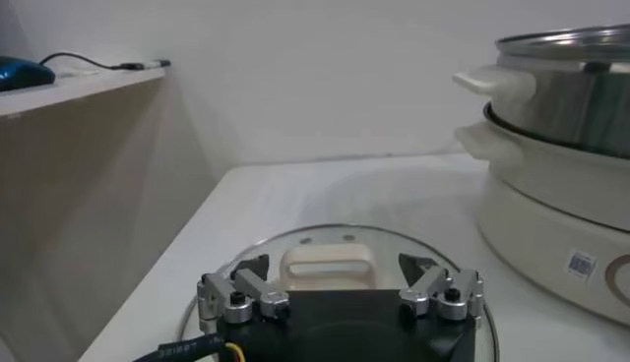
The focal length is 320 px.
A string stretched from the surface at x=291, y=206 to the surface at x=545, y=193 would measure 33 cm.
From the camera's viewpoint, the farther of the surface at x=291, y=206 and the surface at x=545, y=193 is the surface at x=291, y=206.
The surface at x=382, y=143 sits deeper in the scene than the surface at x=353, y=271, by 35 cm.
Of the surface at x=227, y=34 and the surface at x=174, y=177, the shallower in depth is the surface at x=227, y=34.
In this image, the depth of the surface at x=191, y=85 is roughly 63 cm.
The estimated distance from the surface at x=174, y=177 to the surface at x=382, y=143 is 45 cm.
